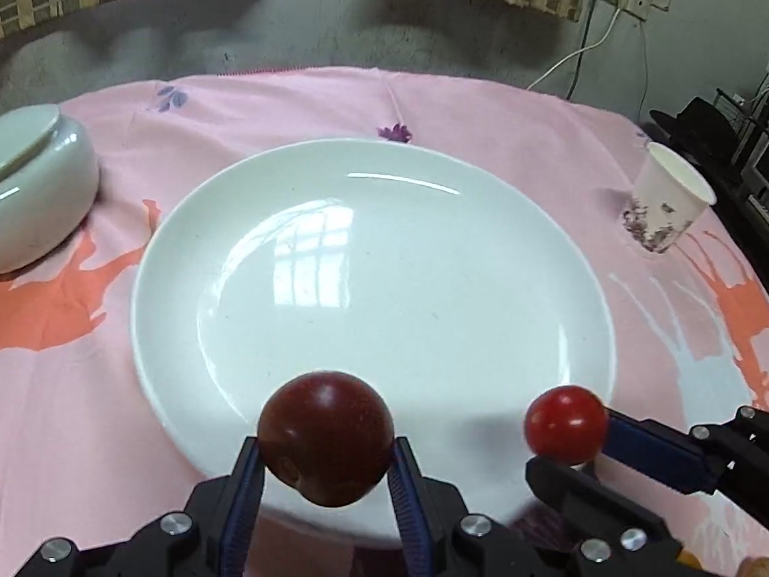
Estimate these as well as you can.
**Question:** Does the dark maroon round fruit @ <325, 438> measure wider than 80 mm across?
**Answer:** No

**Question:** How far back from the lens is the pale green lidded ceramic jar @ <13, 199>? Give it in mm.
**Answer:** 191 mm

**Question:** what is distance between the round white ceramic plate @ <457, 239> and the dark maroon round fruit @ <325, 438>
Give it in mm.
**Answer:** 193 mm

